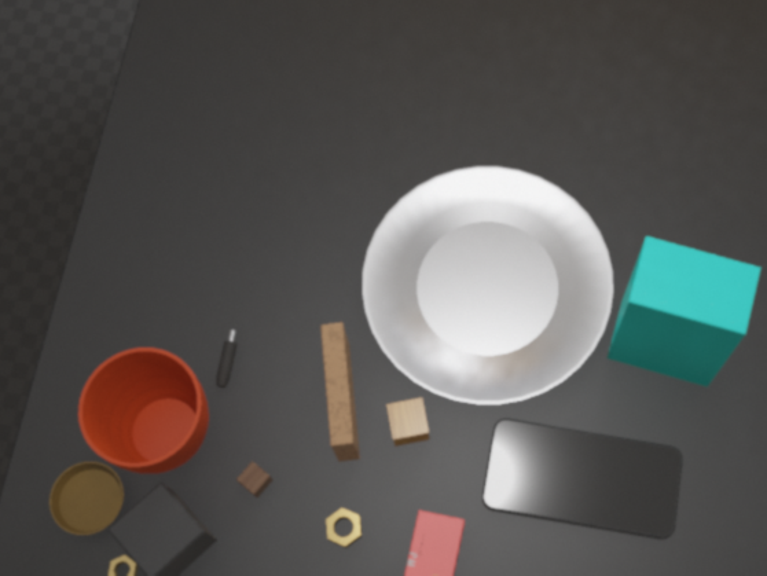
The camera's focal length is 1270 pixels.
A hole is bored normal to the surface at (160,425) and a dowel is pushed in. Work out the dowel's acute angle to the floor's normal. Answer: 0°.
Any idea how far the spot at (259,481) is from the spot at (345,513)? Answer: 2.9 in.
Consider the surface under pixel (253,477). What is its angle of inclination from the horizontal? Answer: 0°.
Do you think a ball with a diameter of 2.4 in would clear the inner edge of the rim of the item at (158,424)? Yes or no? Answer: Yes.
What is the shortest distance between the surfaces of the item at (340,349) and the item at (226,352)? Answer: 3.0 in.
